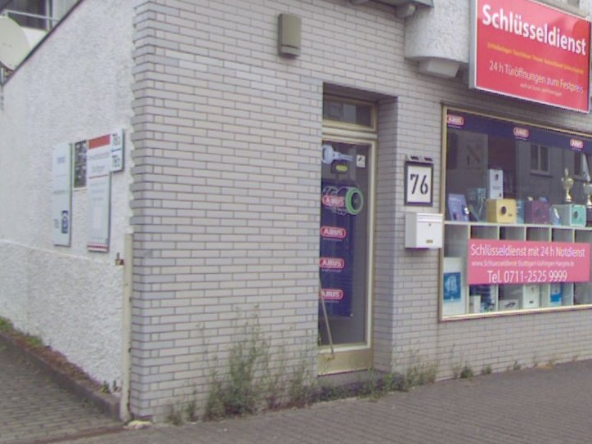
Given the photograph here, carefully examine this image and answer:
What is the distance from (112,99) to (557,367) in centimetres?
527

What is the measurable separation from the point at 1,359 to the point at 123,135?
3237 mm

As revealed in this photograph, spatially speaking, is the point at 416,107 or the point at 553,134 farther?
the point at 553,134

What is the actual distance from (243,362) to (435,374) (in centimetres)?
223

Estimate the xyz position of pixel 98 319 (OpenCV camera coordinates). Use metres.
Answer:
(-1.57, 0.76, 6.74)

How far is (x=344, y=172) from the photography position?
812 cm

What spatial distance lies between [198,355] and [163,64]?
206 cm

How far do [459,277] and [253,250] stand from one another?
102 inches

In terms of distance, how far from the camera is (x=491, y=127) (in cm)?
830

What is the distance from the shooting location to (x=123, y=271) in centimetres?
615

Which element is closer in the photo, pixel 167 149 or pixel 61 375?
pixel 167 149

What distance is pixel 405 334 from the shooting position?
7.51 meters

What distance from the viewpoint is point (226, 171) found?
6.30 meters

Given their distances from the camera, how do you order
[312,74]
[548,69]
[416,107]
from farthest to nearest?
[548,69] → [416,107] → [312,74]

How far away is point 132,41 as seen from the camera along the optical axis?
20.2ft

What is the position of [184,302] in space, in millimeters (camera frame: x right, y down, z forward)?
(-806, 566, 6066)

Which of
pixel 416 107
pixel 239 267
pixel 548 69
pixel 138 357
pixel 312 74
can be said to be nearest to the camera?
pixel 138 357

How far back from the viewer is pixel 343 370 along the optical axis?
7290 mm

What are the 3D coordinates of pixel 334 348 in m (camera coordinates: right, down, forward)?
(0.35, 1.09, 7.28)

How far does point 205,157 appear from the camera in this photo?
6.15 m

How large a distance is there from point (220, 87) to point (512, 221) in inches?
150

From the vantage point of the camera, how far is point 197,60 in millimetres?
6132

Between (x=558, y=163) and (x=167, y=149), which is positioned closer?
(x=167, y=149)
